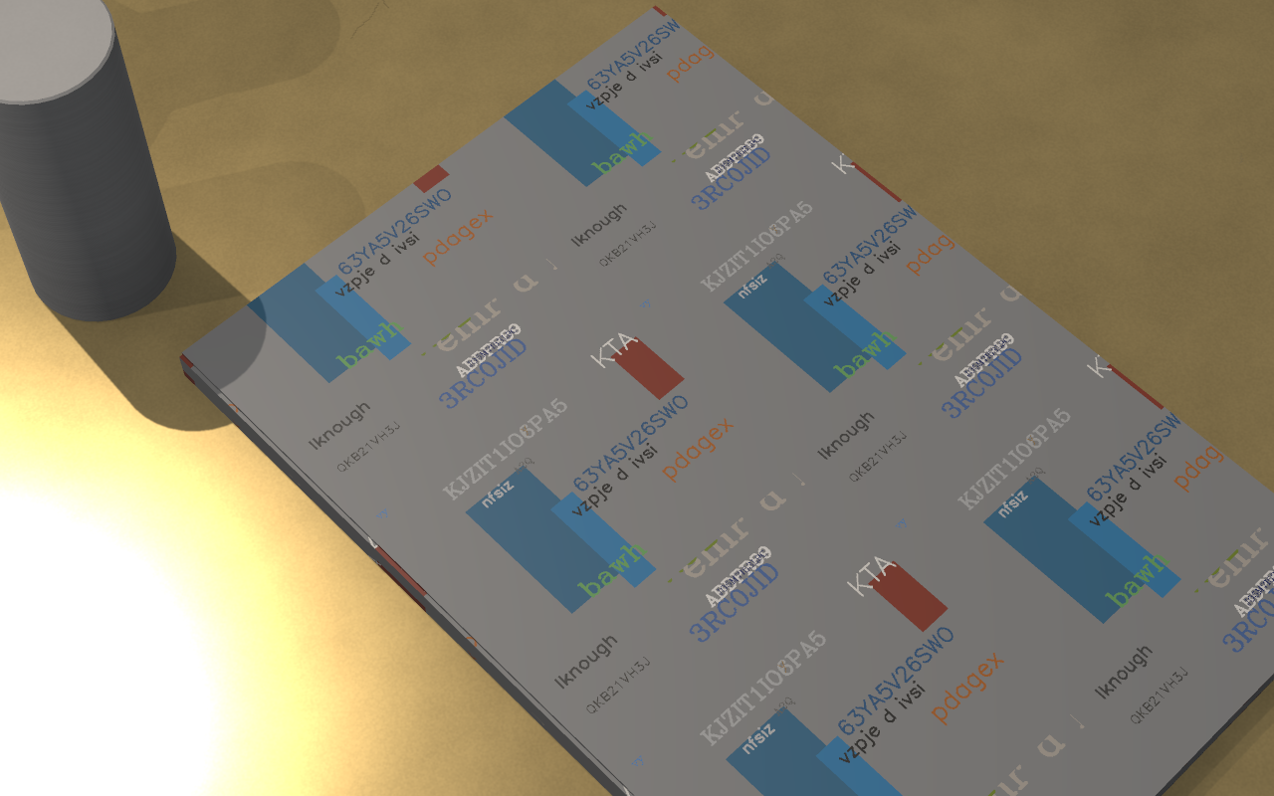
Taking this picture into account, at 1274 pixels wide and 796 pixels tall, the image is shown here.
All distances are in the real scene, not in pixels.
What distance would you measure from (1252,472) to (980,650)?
0.296ft

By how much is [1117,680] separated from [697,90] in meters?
0.196

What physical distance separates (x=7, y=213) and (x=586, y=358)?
0.145 meters

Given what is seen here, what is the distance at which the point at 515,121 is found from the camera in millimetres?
602

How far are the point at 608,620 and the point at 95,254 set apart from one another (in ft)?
0.509

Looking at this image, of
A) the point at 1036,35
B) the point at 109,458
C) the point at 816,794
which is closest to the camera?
the point at 816,794

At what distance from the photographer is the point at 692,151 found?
1.959ft

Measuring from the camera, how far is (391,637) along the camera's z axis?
53.3cm

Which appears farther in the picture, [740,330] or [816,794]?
[740,330]

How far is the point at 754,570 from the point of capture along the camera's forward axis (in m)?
0.532

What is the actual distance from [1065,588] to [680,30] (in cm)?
19.1

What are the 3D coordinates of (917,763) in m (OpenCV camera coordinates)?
(0.063, 0.082, 0.508)

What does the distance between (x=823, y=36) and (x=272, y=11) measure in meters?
0.154

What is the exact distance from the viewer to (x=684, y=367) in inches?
22.12

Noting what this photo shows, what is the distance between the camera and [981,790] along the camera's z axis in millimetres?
504

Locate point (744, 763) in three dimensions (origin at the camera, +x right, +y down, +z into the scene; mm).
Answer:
(24, 82, 507)

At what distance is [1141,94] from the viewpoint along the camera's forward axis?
62.1 cm

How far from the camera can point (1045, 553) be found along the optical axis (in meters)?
0.536

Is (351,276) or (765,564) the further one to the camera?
(351,276)

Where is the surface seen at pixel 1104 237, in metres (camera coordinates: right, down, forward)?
(0.123, -0.042, 0.596)

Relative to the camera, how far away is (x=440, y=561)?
1.748 ft

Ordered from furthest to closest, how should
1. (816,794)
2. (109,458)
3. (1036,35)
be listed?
(1036,35), (109,458), (816,794)
